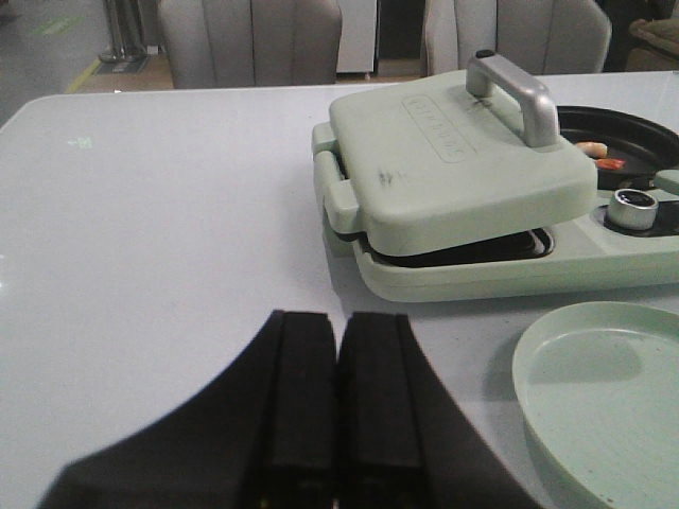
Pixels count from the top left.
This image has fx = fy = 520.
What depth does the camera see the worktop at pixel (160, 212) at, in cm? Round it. 54 centimetres.
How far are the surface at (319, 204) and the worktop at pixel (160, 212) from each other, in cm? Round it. 19 centimetres.
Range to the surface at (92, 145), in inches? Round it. 27 inches.
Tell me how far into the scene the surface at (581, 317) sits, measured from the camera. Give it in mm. 388 millimetres.
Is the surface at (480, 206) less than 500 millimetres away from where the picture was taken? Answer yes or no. Yes.
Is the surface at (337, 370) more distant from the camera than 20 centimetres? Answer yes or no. No.
